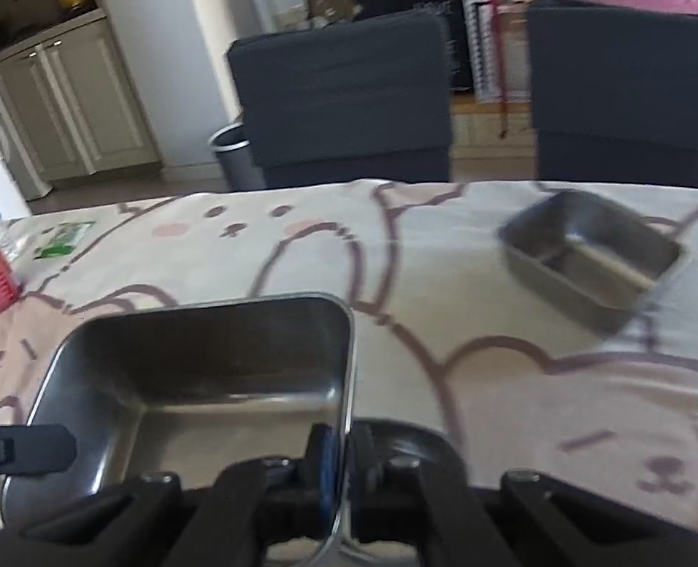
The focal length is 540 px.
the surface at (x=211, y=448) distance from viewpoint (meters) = 0.19
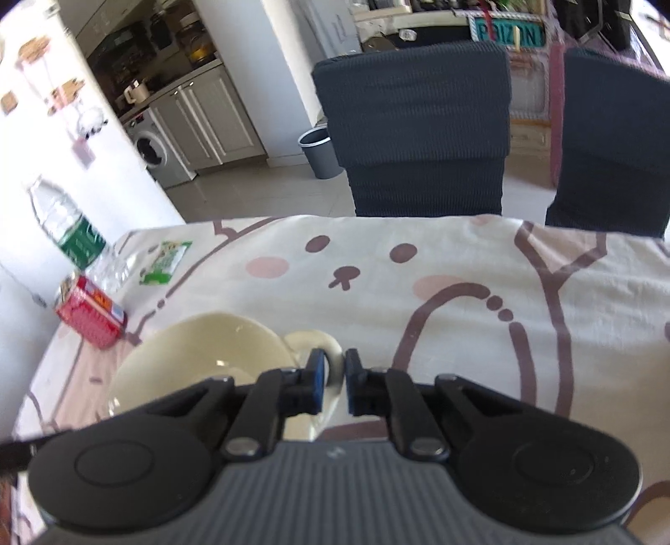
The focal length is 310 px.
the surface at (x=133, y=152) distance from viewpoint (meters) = 0.84
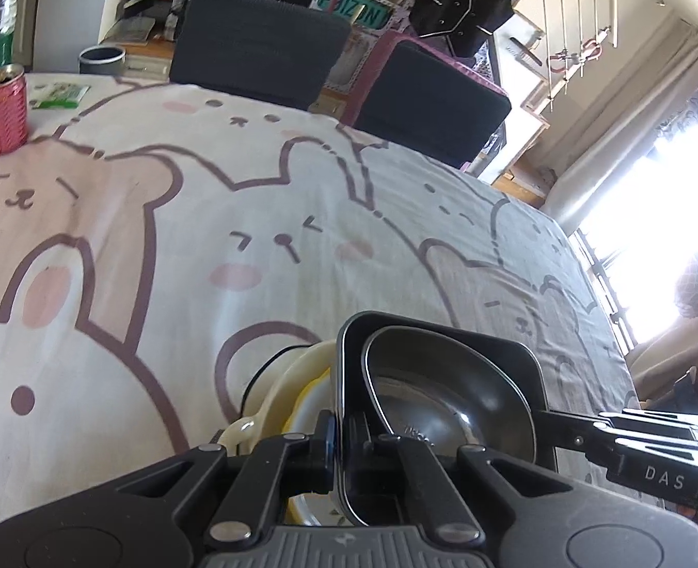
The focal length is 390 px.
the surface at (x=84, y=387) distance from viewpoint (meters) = 0.21
